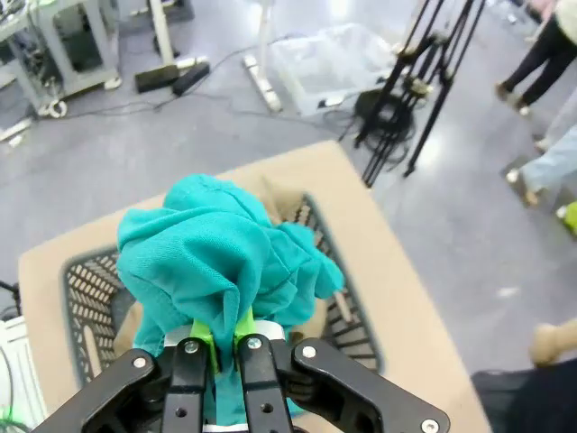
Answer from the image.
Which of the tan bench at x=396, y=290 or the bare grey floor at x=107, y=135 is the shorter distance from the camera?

The tan bench.

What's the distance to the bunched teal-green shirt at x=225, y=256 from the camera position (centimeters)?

About 11 cm.

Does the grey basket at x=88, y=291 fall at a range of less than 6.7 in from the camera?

No.

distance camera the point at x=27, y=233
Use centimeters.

About 130 cm.

